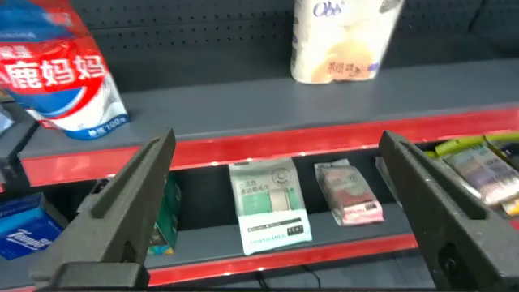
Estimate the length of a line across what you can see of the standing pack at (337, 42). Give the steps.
Real span ≈ 15.1 cm
Endpoints: (292, 42), (388, 42)
Span in the image = 388 - 292 = 96 px
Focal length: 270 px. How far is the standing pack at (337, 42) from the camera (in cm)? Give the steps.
Distance from the camera = focal length × real span / span in the image = 270 × 15.1 / 96 = 42.5 cm
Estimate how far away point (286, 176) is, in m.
0.704
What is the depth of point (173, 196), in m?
0.707
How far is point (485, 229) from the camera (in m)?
0.075
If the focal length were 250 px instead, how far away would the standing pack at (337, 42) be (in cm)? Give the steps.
Distance from the camera = focal length × real span / span in the image = 250 × 15.1 / 96 = 39.3 cm
